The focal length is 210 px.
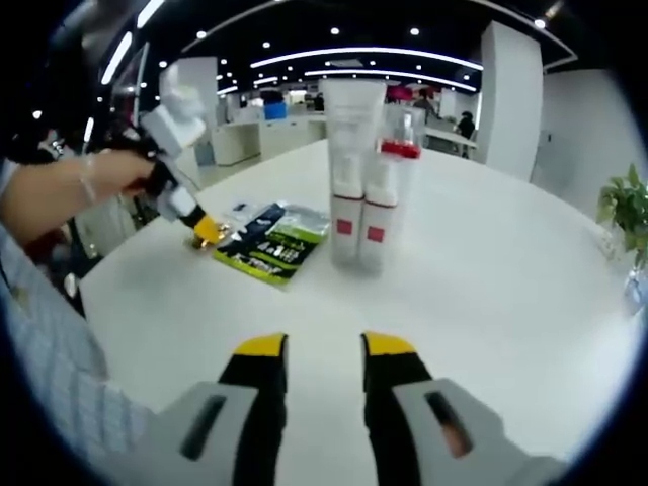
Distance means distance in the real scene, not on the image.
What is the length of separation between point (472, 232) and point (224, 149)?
3729 mm

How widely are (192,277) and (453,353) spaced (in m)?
0.28

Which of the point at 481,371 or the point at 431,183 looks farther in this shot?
the point at 431,183

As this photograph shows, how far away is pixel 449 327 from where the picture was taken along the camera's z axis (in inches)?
6.45

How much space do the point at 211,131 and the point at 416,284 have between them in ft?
13.55

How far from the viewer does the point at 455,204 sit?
0.38m

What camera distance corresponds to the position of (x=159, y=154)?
0.17 metres

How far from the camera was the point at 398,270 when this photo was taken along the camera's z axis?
0.23 m

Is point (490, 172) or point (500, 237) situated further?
point (490, 172)

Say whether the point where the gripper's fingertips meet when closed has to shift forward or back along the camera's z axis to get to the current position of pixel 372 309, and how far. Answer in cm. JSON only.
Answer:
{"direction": "forward", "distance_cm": 6.1}

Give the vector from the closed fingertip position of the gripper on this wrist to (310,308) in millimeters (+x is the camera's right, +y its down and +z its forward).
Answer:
(-25, 7, 63)

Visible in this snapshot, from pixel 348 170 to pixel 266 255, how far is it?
0.454 feet

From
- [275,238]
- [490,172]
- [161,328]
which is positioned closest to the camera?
[161,328]

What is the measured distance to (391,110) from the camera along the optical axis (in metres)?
0.16

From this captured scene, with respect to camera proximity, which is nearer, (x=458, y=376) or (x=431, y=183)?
(x=458, y=376)

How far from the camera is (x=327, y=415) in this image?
0.11 metres

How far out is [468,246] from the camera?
0.26 metres

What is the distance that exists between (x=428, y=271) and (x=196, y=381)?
26.0 cm

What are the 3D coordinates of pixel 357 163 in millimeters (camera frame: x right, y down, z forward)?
(28, -68, 175)

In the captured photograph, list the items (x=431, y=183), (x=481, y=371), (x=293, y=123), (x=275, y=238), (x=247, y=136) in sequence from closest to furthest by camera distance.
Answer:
(x=481, y=371), (x=275, y=238), (x=431, y=183), (x=293, y=123), (x=247, y=136)

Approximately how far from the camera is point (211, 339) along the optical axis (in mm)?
156

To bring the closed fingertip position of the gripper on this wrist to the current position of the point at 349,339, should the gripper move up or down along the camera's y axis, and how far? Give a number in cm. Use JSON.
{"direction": "down", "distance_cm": 2.6}

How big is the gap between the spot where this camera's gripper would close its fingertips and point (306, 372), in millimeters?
53

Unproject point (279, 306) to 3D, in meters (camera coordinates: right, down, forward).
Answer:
(-0.043, 0.061, 0.192)

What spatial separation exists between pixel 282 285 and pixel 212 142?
3880 mm

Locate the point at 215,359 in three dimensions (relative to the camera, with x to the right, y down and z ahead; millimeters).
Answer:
(-93, 100, 141)

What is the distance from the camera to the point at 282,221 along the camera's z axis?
1.019 ft
